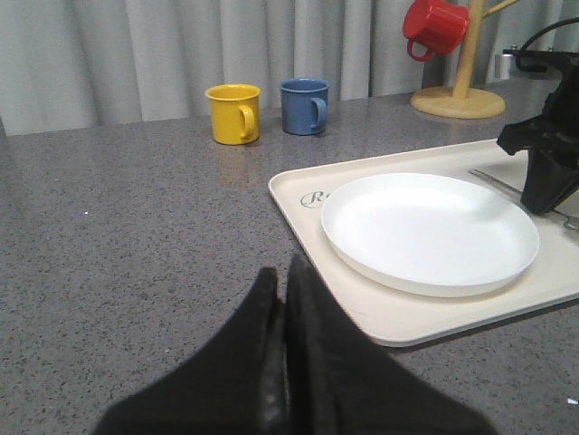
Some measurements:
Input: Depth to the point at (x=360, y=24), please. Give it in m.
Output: 0.751
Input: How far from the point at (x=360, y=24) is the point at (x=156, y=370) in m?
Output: 0.647
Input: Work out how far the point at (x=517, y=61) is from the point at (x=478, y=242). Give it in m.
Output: 0.176
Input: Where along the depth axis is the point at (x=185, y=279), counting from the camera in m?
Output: 0.364
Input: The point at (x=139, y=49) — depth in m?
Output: 0.670
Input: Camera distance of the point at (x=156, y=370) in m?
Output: 0.285
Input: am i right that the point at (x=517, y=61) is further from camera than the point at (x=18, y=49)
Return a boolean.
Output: false
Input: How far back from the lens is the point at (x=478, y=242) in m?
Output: 0.394
